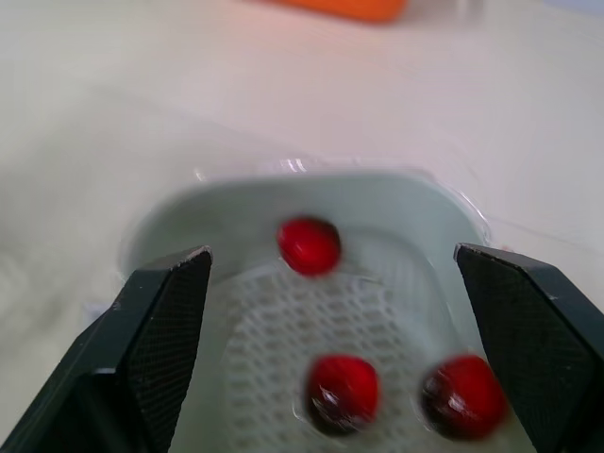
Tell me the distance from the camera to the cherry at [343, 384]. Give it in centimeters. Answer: About 13.6 centimetres.
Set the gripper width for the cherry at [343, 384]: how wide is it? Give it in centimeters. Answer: It measures about 2.8 centimetres.
